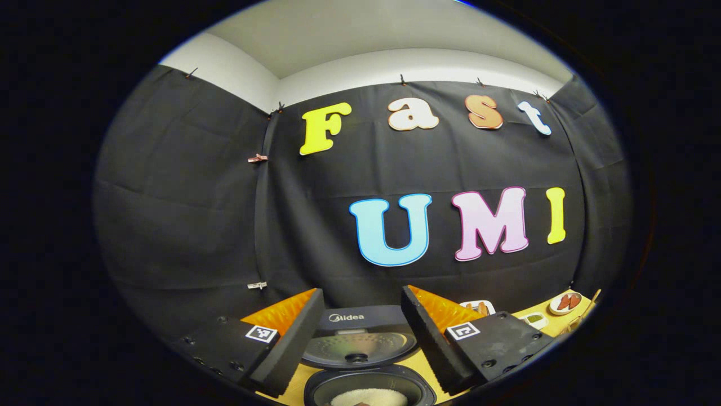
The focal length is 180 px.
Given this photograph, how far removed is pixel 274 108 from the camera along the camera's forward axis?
39.78 inches

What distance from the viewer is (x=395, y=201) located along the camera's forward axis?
0.706 m

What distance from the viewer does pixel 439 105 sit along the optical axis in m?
0.704

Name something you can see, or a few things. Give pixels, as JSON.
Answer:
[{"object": "rice cooker", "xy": [368, 388]}]

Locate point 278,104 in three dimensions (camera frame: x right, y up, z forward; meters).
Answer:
(-0.604, 0.863, 1.013)

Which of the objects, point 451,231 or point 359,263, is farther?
point 359,263

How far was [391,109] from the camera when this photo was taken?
760 mm

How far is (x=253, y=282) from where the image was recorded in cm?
67.5

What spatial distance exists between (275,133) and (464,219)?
1.130 m

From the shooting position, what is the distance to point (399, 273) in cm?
63.6

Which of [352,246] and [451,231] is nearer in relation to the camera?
[451,231]

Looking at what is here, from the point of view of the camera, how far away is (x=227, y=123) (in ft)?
2.105

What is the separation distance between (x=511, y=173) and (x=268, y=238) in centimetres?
116.8

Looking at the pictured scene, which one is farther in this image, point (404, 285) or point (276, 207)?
point (276, 207)

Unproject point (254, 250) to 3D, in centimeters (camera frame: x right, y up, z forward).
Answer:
(-51.2, -23.1, 74.2)

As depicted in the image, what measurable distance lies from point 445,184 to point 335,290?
0.666 metres

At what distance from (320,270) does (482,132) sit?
1019mm

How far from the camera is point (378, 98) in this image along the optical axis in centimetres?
79.6
